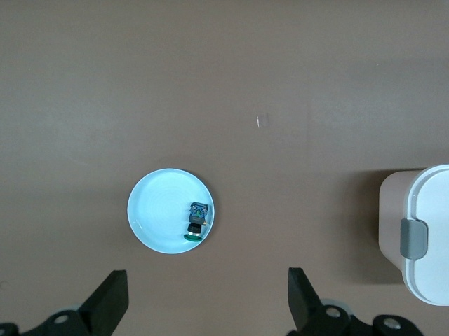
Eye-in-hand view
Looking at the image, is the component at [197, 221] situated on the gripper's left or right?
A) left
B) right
A
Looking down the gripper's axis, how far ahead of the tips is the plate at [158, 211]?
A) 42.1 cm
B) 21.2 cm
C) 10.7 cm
A
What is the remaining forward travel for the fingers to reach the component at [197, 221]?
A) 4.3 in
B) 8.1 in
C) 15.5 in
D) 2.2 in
C
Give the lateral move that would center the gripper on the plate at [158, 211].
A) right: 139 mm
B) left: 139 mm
B
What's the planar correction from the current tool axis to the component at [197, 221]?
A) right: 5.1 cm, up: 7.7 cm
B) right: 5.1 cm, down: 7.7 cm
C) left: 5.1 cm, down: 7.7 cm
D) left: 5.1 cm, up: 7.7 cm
C
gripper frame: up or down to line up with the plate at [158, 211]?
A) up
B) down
B
